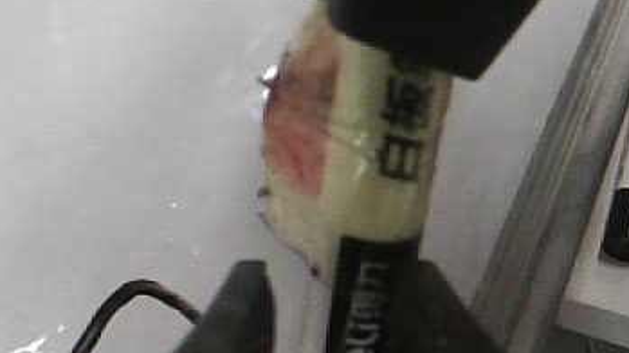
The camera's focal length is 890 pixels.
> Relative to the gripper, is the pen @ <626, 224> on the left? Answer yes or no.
No.
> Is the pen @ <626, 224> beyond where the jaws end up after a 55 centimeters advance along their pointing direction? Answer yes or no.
No.
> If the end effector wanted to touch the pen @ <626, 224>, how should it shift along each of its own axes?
Right 14.9 centimeters / down 15.2 centimeters / forward 28.5 centimeters.
